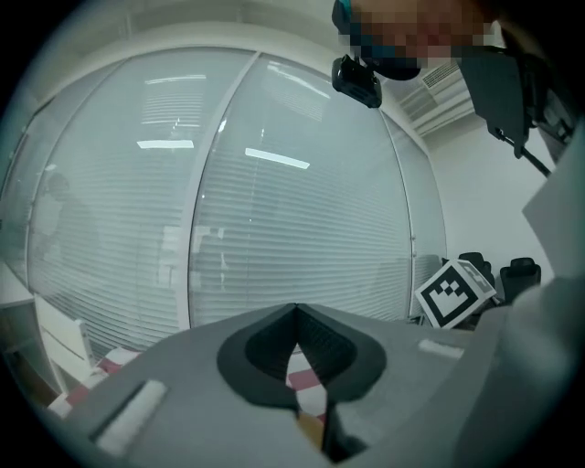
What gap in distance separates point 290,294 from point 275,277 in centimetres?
7.3

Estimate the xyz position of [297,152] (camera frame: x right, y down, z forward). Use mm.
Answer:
(16, -307, 470)

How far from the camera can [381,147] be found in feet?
2.303

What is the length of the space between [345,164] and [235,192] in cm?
47.6

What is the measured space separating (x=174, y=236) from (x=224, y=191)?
187 mm

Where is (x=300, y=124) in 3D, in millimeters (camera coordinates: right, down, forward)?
(30, -464, 492)

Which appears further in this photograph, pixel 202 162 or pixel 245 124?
pixel 245 124

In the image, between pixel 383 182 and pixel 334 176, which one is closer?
pixel 334 176

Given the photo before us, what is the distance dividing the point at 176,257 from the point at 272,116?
0.598 meters

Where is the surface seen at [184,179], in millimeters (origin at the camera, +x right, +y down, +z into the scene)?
(-312, -157, 320)

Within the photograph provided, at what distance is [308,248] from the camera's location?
44.2 cm

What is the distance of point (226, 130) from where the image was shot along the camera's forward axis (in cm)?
37.9

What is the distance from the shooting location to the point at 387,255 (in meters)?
0.587

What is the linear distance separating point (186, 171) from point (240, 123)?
0.852ft

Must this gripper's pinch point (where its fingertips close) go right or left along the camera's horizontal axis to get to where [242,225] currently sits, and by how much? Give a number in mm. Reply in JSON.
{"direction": "left", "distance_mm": 151}

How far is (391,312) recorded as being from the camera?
1.870ft

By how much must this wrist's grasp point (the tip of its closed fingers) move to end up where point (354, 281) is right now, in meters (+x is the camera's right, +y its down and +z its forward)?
(0.230, 0.129, 0.386)

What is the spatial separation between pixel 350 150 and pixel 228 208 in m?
0.609

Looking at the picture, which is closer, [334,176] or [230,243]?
[230,243]

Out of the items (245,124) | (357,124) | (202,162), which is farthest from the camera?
(357,124)

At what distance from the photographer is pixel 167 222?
0.971 feet

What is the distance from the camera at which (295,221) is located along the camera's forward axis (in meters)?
0.436

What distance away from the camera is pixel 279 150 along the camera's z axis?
1.454 ft

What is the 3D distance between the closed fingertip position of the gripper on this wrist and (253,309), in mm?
319

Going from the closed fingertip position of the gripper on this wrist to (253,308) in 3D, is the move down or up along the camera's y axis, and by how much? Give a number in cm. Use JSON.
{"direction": "down", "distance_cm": 15.9}

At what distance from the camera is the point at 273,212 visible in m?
0.414

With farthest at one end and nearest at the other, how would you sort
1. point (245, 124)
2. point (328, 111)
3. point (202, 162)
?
1. point (328, 111)
2. point (245, 124)
3. point (202, 162)
